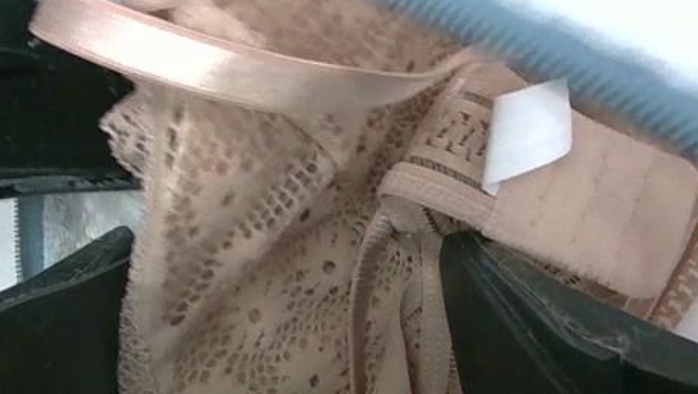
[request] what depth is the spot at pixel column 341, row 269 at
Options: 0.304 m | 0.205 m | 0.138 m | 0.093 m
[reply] 0.138 m
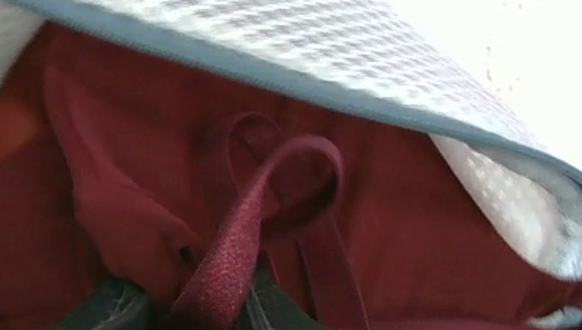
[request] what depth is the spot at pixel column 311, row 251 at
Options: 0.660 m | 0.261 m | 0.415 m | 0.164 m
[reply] 0.164 m
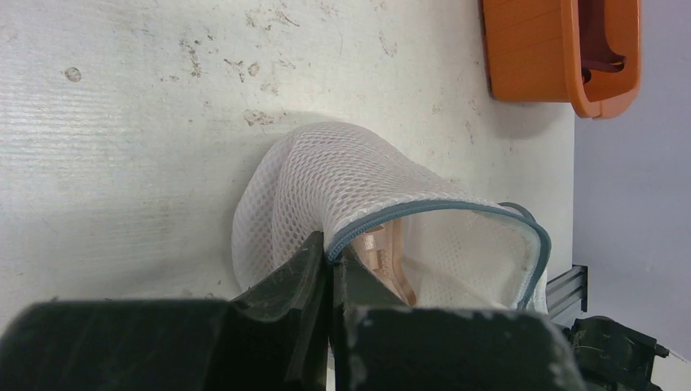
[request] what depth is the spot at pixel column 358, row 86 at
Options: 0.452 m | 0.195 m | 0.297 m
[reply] 0.297 m
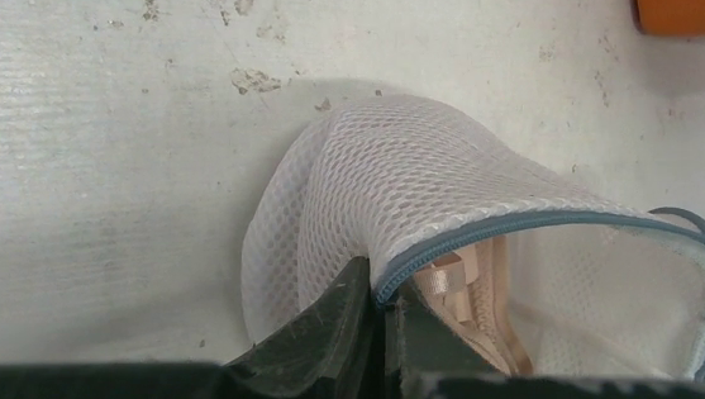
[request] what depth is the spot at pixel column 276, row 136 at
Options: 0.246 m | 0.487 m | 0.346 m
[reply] 0.246 m
